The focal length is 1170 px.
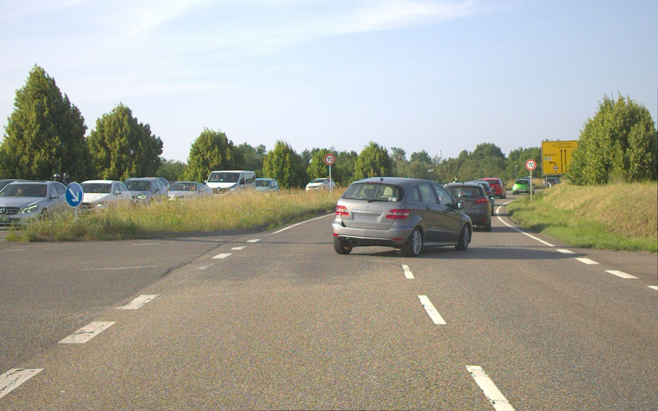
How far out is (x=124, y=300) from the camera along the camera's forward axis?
14697mm

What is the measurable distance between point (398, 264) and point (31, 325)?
1029 centimetres

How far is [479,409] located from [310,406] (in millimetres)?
1133

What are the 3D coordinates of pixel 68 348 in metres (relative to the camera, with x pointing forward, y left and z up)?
(10.49, 2.31, -1.30)

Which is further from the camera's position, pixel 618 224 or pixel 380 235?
pixel 618 224

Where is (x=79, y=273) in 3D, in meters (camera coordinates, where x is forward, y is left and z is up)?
(18.74, 3.95, -1.14)

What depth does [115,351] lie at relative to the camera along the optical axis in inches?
407

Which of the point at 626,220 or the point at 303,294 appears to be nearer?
the point at 303,294

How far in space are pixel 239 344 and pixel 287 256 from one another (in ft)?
40.8

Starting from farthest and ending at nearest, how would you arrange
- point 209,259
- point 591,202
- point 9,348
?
1. point 591,202
2. point 209,259
3. point 9,348

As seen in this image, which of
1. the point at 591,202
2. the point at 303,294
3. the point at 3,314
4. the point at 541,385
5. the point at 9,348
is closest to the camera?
the point at 541,385

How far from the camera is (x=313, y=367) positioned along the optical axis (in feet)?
31.4

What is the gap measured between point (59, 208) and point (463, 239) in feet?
33.1

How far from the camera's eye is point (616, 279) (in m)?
19.0

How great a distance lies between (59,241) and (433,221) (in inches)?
340

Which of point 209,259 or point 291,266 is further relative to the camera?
point 209,259

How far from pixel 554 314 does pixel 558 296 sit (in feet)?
7.24

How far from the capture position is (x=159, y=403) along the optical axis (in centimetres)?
796

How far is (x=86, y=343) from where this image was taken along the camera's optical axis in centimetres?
1086

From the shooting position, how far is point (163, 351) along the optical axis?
10.3m

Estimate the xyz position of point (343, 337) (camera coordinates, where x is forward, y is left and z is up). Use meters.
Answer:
(11.33, -0.16, -1.31)

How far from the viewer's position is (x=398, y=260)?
2245 cm

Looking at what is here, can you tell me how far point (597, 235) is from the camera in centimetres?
2974
